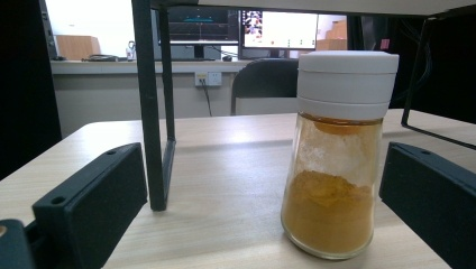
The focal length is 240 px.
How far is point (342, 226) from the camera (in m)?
0.162
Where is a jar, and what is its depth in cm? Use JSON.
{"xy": [346, 79], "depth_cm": 12.8}
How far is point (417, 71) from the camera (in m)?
0.503
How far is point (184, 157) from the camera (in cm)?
36.3
